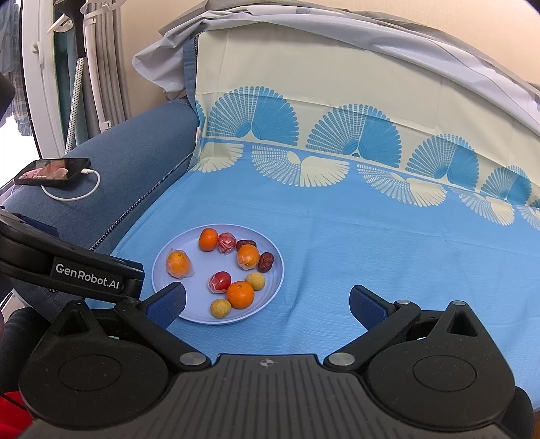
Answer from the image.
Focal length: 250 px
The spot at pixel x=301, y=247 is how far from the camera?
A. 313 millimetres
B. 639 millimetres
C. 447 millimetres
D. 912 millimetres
C
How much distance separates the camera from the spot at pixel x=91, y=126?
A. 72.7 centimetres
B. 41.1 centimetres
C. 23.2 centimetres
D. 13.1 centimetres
A
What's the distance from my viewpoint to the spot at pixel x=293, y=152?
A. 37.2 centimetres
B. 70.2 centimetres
B
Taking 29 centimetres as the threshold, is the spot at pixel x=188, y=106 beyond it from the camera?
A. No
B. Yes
B
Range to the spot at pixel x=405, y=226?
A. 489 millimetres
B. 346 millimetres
A
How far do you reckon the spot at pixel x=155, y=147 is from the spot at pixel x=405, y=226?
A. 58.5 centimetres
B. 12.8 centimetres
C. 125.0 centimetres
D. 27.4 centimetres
A
